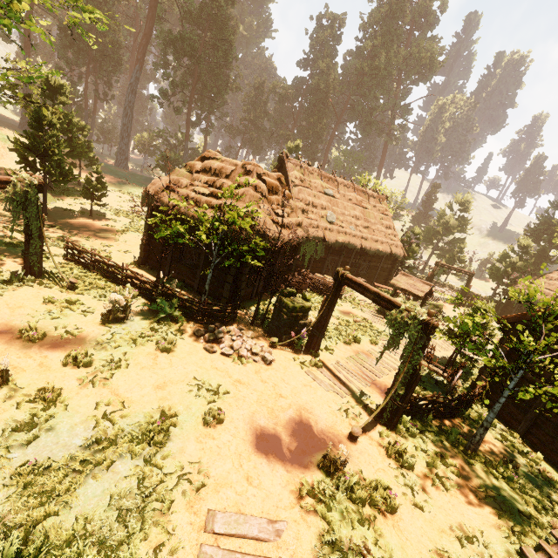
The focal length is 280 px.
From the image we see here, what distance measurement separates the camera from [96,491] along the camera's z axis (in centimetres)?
471

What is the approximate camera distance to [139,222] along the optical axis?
23.2m

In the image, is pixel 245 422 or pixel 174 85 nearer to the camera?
pixel 245 422

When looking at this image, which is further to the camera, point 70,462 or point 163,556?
point 70,462

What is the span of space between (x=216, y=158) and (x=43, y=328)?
1012cm

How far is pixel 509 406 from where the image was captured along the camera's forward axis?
10.4m

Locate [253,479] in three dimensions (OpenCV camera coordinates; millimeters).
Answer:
(-525, 4105, 5699)

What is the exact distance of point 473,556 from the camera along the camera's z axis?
18.0ft

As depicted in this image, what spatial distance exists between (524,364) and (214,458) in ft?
27.4

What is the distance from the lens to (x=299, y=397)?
8.55 metres

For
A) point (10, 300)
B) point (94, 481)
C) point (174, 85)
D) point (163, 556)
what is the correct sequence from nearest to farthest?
point (163, 556) → point (94, 481) → point (10, 300) → point (174, 85)

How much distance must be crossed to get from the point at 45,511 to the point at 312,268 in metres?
17.8

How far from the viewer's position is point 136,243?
1833 centimetres

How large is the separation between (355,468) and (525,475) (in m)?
5.61

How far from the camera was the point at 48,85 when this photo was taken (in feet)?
70.8

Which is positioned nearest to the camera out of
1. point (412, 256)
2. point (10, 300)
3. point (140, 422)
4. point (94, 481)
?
point (94, 481)

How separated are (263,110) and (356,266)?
4522cm

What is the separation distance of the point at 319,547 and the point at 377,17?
229ft

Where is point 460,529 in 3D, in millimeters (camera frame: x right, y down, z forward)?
(3907, 5387, 5996)

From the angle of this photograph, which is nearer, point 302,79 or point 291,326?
point 291,326

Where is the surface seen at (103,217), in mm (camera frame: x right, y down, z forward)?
(-13587, -4754, 21578)

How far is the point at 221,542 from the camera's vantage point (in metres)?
4.57

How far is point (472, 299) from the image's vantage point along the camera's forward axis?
2825cm
